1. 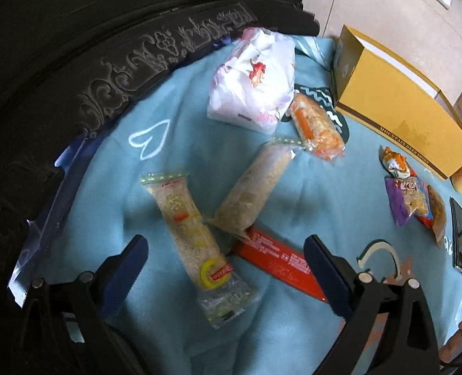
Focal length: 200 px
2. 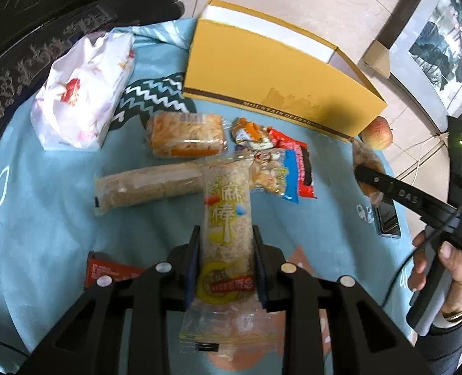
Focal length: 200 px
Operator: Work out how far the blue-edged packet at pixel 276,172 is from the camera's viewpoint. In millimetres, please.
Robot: 201
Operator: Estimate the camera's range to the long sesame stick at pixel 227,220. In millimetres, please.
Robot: 104
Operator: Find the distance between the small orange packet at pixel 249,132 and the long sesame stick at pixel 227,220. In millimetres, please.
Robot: 146
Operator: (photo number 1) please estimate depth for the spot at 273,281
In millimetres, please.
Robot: 149
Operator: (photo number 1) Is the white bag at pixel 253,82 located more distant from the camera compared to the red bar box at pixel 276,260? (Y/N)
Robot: Y.
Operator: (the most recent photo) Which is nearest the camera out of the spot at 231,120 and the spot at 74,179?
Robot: spot at 74,179
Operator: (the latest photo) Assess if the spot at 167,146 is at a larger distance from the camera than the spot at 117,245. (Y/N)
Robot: Y.
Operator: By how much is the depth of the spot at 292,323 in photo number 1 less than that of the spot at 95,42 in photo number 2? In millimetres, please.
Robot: 25
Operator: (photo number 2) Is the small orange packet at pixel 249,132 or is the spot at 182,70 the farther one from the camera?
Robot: spot at 182,70
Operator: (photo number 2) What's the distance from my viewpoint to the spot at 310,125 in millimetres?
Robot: 307
